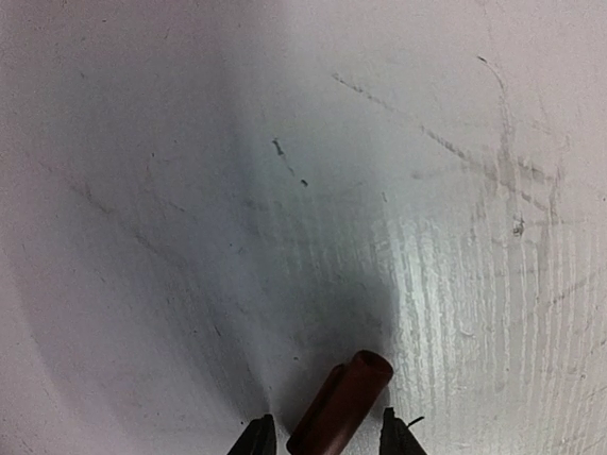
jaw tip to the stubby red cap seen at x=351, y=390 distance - 18 millimetres
